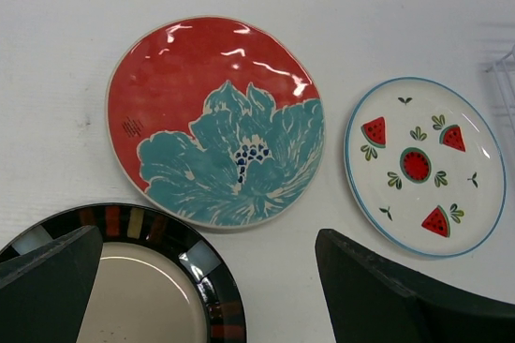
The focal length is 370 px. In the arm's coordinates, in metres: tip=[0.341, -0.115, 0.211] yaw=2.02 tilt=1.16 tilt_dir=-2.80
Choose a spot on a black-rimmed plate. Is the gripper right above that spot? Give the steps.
Black-rimmed plate: pixel (141, 328)
Going straight down, the gripper lands at: (164, 265)
Error right in the image: about -0.016 m
Error up in the image: about -0.053 m
Image right, in the arm's axes = (cos(yaw), sin(yaw)) = (cos(2.02), sin(2.02)) = (-0.434, 0.901)
Image up, in the arm's axes = (-sin(yaw), cos(yaw)) = (-0.901, -0.434)
Move = error right * image right + error up * image up = -0.016 * (-0.434, 0.901) + (-0.053) * (-0.901, -0.434) = (0.055, 0.009) m
Target = tip + move = (0.341, -0.115) + (0.055, 0.009) = (0.396, -0.106) m
Length of the move = sqrt(0.055^2 + 0.009^2) = 0.056 m
Lined up (within 0.02 m)? 0.056 >= 0.02, so no
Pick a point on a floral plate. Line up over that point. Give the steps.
Floral plate: pixel (207, 122)
Going straight down, the gripper lands at: (164, 265)
Error right in the image: about 0.035 m
Error up in the image: about 0.139 m
Image right, in the arm's axes = (cos(yaw), sin(yaw)) = (cos(2.02), sin(2.02)) = (-0.434, 0.901)
Image up, in the arm's axes = (-sin(yaw), cos(yaw)) = (-0.901, -0.434)
Move = error right * image right + error up * image up = 0.035 * (-0.434, 0.901) + 0.139 * (-0.901, -0.434) = (-0.140, -0.029) m
Target = tip + move = (0.341, -0.115) + (-0.140, -0.029) = (0.201, -0.144) m
Length of the move = sqrt((-0.140)^2 + (-0.029)^2) = 0.143 m
Already lined up (within 0.02 m)? 0.143 >= 0.02, so no
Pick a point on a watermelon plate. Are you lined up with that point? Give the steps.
Watermelon plate: pixel (422, 164)
Going straight down, the gripper lands at: (164, 265)
Error right in the image: about 0.285 m
Error up in the image: about 0.118 m
Image right, in the arm's axes = (cos(yaw), sin(yaw)) = (cos(2.02), sin(2.02)) = (-0.434, 0.901)
Image up, in the arm's axes = (-sin(yaw), cos(yaw)) = (-0.901, -0.434)
Move = error right * image right + error up * image up = 0.285 * (-0.434, 0.901) + 0.118 * (-0.901, -0.434) = (-0.230, 0.206) m
Target = tip + move = (0.341, -0.115) + (-0.230, 0.206) = (0.111, 0.091) m
Length of the move = sqrt((-0.230)^2 + 0.206^2) = 0.309 m
Lined up (within 0.02 m)? 0.309 >= 0.02, so no
